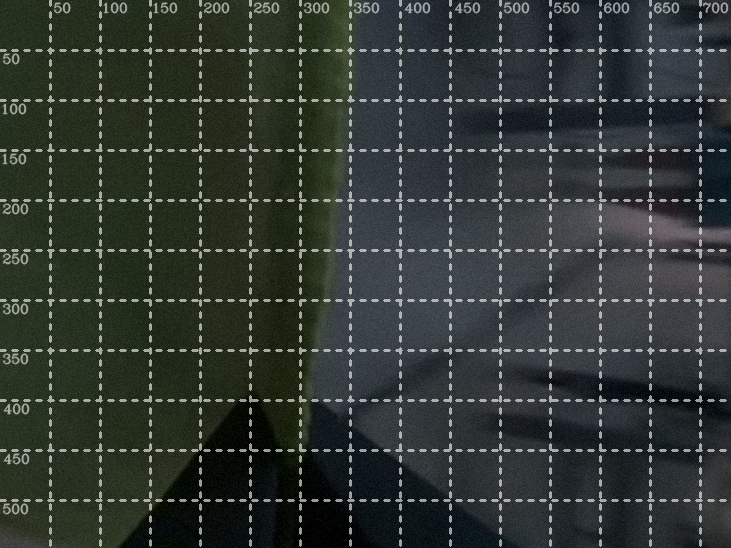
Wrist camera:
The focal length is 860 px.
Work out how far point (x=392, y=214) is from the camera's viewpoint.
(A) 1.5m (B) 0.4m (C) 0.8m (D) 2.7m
(D) 2.7m
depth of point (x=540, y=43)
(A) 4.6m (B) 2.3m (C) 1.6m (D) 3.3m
(D) 3.3m
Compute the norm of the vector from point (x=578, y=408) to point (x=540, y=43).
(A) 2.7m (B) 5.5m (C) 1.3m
(C) 1.3m
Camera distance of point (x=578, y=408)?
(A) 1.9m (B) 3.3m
(B) 3.3m
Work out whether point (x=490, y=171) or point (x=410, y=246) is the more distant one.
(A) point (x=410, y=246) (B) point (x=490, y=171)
(B) point (x=490, y=171)
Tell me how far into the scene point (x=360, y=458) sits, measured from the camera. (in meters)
0.1m.
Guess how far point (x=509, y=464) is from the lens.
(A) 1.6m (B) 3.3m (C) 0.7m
(B) 3.3m
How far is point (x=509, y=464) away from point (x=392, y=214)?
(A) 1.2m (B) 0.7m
(A) 1.2m
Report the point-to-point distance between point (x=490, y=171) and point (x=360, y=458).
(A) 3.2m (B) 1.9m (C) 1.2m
(A) 3.2m
